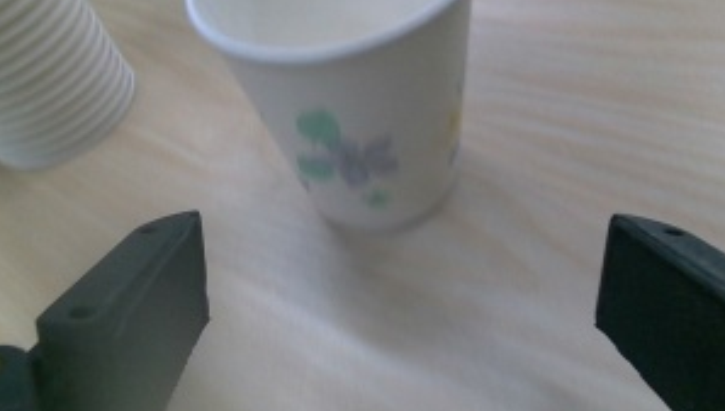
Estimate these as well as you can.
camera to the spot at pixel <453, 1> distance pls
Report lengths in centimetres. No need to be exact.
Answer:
about 12 cm
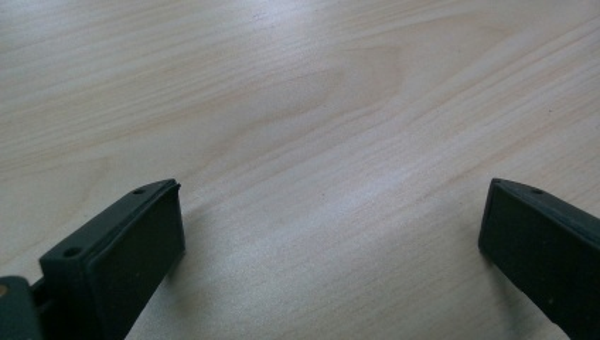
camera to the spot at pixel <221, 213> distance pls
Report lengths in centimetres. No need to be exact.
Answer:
about 12 cm
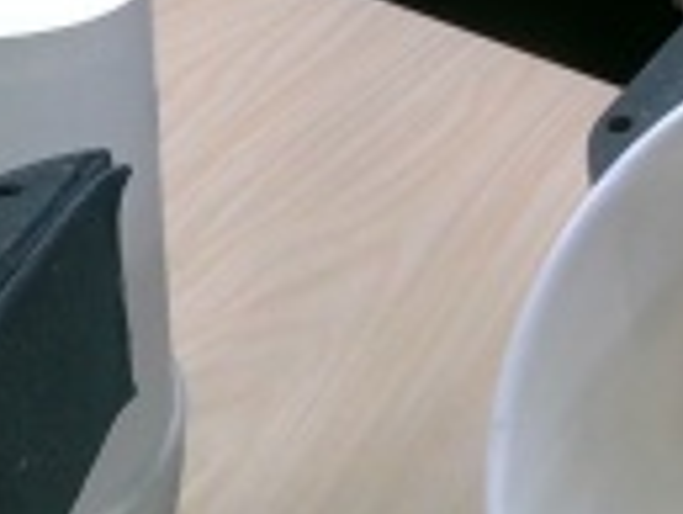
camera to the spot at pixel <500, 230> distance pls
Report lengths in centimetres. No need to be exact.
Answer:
about 44 cm
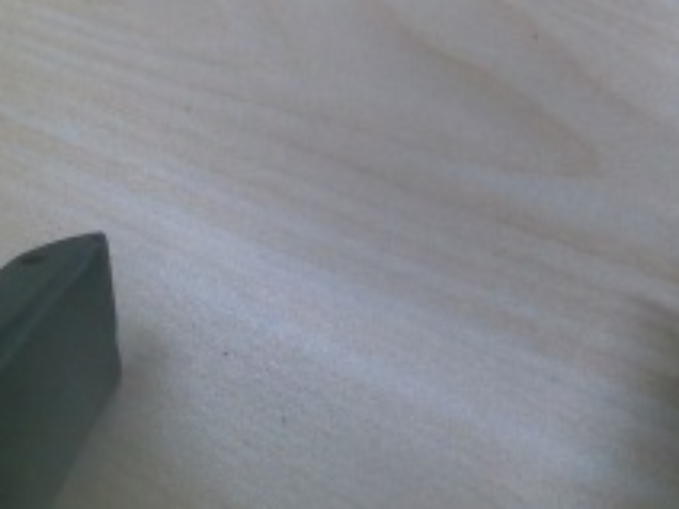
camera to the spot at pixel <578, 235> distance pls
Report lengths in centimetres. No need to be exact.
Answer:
about 11 cm
